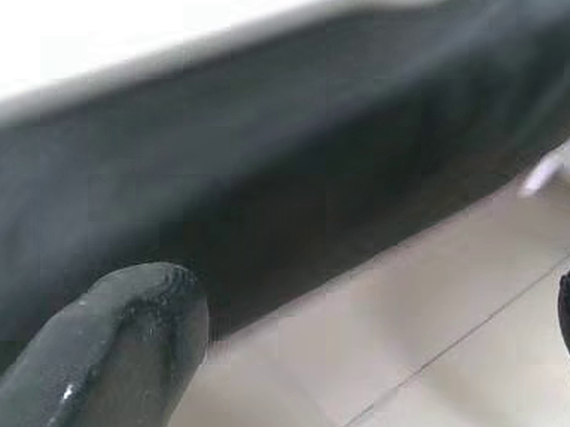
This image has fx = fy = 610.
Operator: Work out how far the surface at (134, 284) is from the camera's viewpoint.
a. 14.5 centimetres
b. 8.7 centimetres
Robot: b.
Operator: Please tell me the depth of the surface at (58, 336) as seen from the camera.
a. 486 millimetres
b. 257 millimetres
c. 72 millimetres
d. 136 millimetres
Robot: c.
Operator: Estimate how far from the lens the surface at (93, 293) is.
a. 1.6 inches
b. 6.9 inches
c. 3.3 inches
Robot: c.
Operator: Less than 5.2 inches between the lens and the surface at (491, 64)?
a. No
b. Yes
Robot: a.
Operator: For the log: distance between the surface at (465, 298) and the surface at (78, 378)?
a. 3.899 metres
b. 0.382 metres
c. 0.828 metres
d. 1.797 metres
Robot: c.
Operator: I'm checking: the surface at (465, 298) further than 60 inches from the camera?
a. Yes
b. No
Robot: b.
